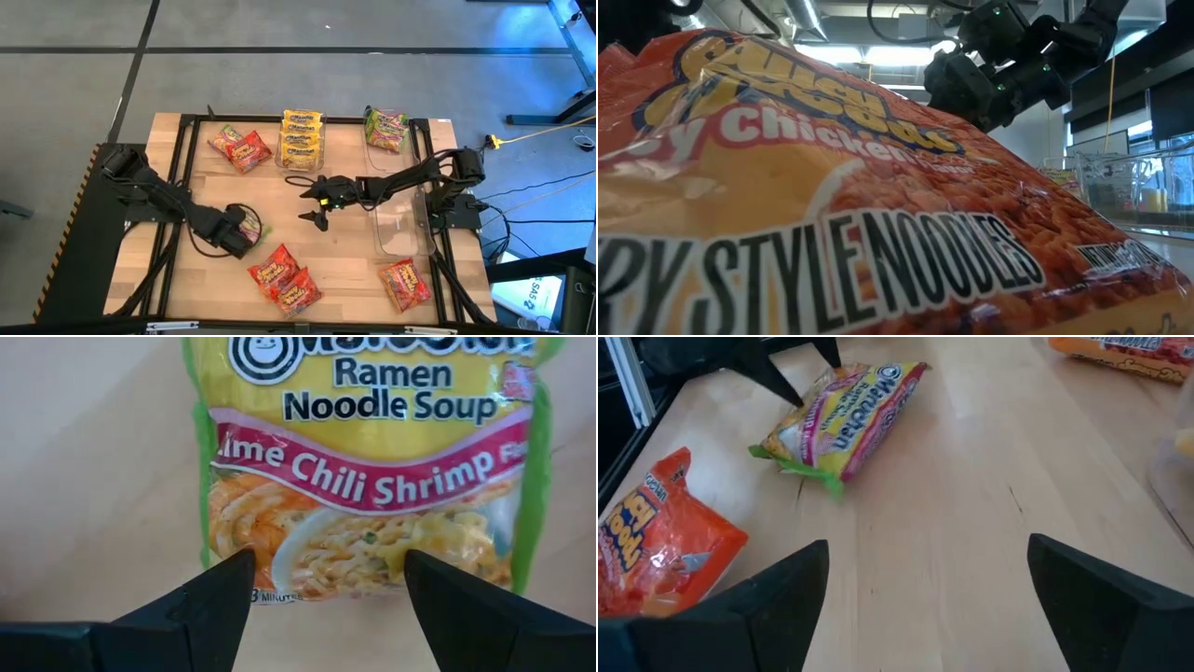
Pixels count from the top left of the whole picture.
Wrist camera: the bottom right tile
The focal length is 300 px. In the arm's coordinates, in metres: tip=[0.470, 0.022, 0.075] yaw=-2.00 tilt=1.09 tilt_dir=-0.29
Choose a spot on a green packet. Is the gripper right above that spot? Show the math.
Green packet: at (841, 420)
Going straight down, the gripper lands at: (948, 621)
Offset right in the image ≈ -0.062 m
Offset up in the image ≈ 0.148 m
Image right, in the arm's axes = (cos(yaw), sin(yaw)) = (cos(-2.00), sin(-2.00)) = (-0.416, -0.909)
Image up, in the arm's axes = (-sin(yaw), cos(yaw)) = (0.909, -0.416)
Move = offset right · image right + offset up · image up = -0.062 · (-0.416, -0.909) + 0.148 · (0.909, -0.416) = (0.160, -0.005) m
New position = tip + move = (0.470, 0.022) + (0.160, -0.005) = (0.630, 0.017) m
Length of the move = √(0.160² + (-0.005)²) = 0.160 m
Lined up (within 0.02 m)? 0.160 ≥ 0.02, so no
